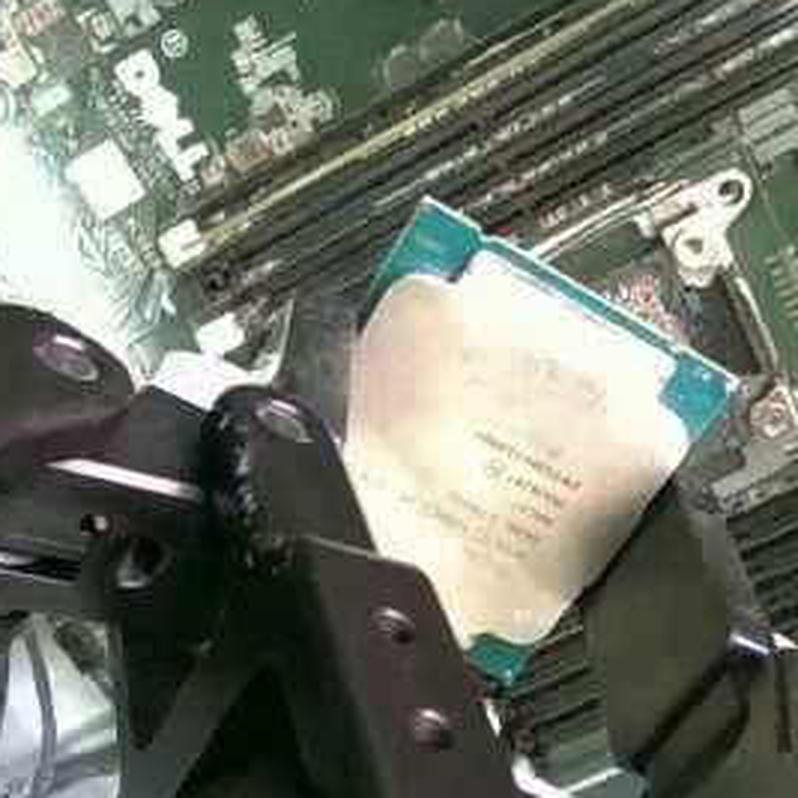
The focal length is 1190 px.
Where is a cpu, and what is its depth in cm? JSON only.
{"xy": [521, 437], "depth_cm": 14.4}
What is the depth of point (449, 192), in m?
0.25
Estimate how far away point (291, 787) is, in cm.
7.7
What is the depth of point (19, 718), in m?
0.33
